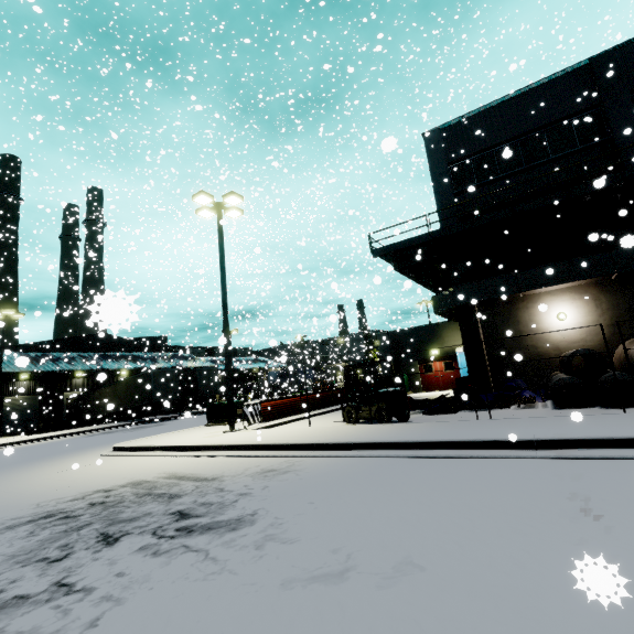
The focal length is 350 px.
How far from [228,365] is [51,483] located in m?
6.57

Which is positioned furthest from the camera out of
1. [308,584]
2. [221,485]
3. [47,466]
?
[47,466]

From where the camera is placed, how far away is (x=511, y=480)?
5.27 meters

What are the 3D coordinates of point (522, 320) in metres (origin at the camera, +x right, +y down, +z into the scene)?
(9.94, 0.16, 16.72)

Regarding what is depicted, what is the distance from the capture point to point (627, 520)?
3.58 m

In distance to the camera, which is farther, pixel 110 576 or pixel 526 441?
pixel 526 441

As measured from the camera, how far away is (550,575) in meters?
2.88

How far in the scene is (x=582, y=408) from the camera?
34.0 ft

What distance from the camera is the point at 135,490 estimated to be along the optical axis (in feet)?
25.3

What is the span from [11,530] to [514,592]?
7387mm

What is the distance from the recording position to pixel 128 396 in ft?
108

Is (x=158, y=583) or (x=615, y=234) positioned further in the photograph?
(x=615, y=234)

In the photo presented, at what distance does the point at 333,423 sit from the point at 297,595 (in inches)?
439

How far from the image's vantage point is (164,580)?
12.0 ft

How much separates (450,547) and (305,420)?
44.1 ft

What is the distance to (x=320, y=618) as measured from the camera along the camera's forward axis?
8.99 feet

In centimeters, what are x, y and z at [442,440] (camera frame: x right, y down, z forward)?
(269, 262, 747)

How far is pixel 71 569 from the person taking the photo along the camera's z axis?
13.9ft

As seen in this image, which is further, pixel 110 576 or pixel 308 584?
pixel 110 576

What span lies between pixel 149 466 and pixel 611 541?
1047cm

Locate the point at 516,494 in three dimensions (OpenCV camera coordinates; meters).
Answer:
(2.69, 2.39, 4.71)

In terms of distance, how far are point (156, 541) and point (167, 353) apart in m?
49.7

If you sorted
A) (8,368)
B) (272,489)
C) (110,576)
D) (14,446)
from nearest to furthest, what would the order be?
(110,576)
(272,489)
(14,446)
(8,368)
